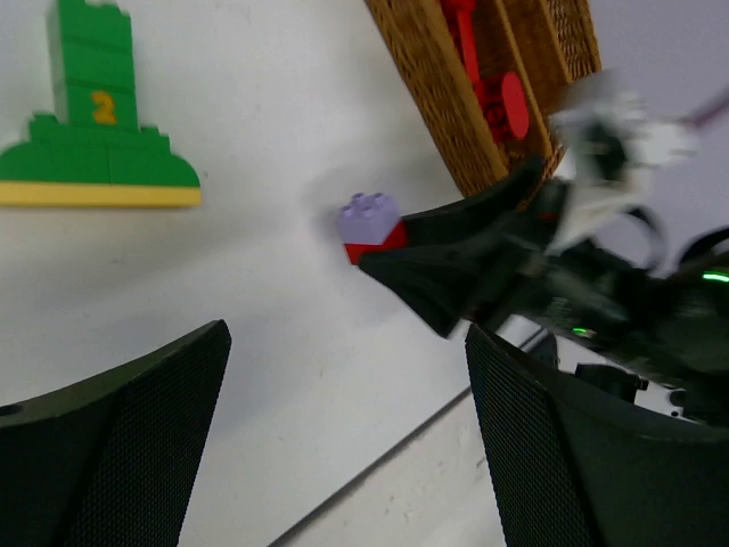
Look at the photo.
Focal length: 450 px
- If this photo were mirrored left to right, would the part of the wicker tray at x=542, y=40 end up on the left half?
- Yes
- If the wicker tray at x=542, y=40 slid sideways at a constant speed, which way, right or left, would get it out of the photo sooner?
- Right
